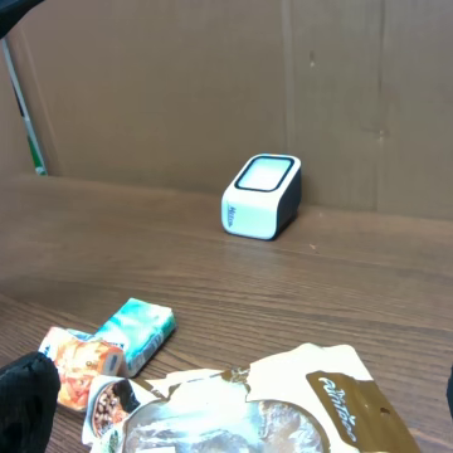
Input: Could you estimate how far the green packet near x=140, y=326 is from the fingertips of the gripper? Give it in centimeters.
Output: 30.7 cm in a straight line.
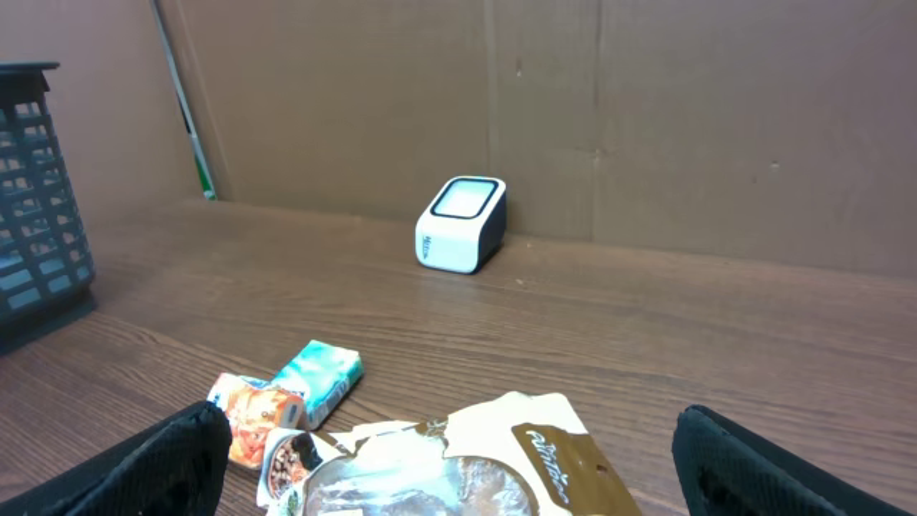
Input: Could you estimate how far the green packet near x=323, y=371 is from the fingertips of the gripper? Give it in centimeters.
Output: 30.8 cm in a straight line.
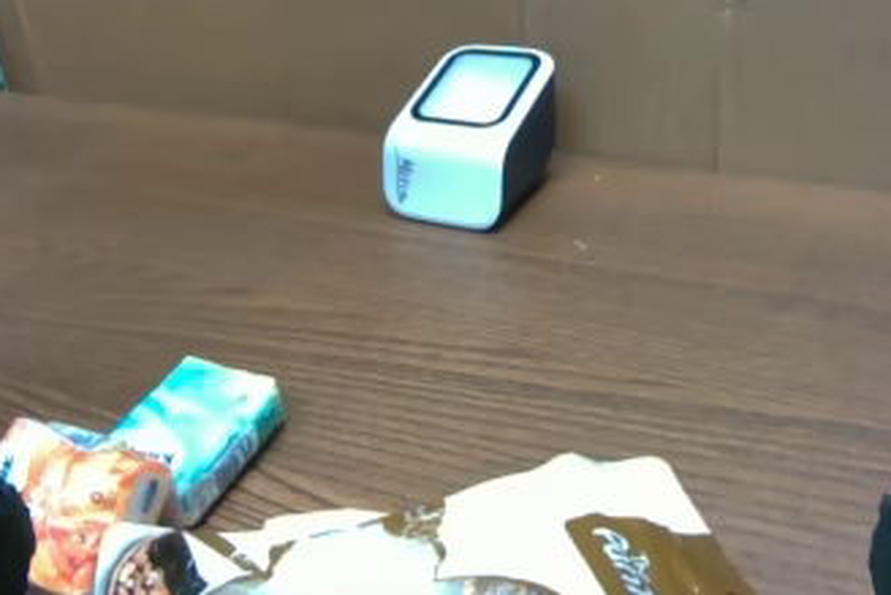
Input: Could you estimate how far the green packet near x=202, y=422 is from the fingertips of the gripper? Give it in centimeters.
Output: 30.5 cm in a straight line.
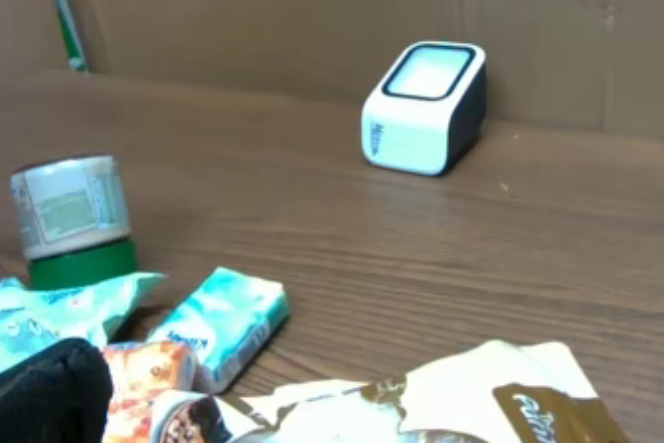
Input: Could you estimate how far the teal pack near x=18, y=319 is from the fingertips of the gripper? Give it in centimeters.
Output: 38.1 cm in a straight line.
